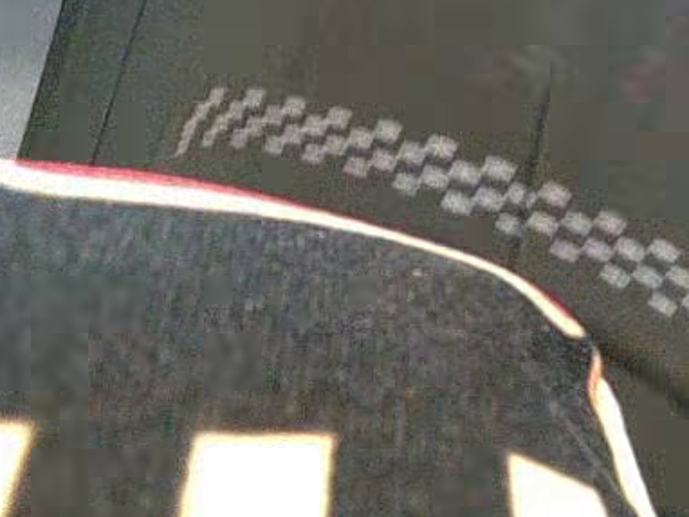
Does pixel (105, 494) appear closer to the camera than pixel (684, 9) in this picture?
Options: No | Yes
Yes
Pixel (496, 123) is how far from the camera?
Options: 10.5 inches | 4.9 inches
10.5 inches
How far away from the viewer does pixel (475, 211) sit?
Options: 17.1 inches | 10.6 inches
10.6 inches
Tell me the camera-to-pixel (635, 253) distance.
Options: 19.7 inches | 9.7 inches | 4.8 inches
9.7 inches
